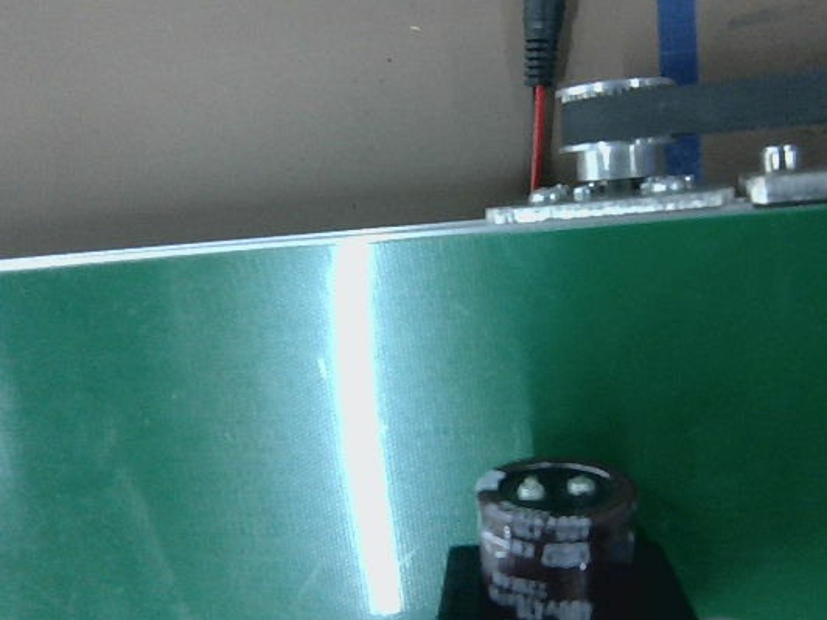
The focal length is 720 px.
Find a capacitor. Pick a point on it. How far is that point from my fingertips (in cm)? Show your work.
Where the fingertips would meet: pixel (555, 588), depth: about 16.0 cm
Capacitor: pixel (557, 539), depth: about 12.7 cm
Ahead = object depth - fingertip depth = 12.7 - 16.0 = -3.3 cm
Right of the fingertips: about -0.2 cm
Down from the fingertips: about -2.1 cm
Total distance = sqrt(ahead^2 + right^2 + down^2) = sqrt((-3.3)^2 + (-0.2)^2 + (-2.1)^2) = 3.9 cm
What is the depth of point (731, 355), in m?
0.143
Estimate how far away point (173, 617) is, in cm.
18.6
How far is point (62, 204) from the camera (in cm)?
24.5
